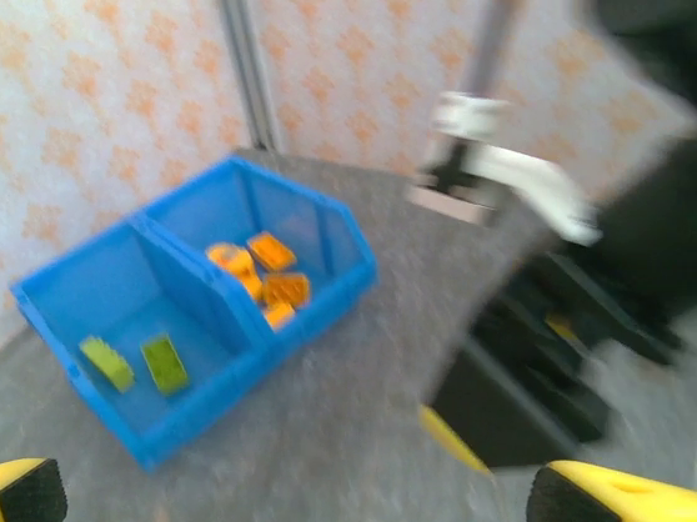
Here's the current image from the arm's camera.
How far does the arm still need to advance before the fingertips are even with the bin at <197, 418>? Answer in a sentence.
For the fingertips to be even with the bin at <197, 418>, the arm must advance 28.4 centimeters.
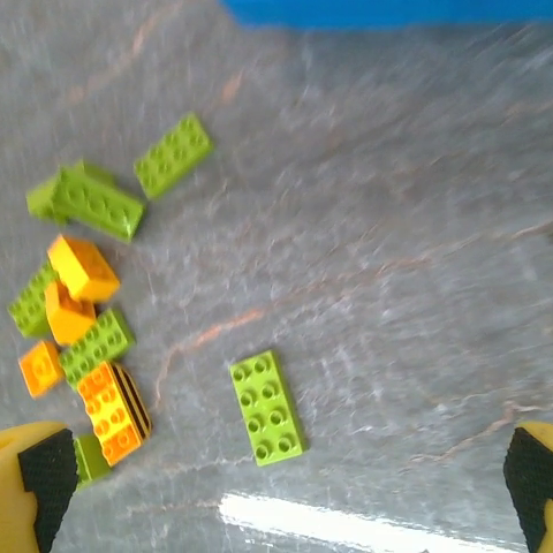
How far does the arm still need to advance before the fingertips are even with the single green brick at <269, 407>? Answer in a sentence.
For the fingertips to be even with the single green brick at <269, 407>, the arm must advance 14.3 centimeters.
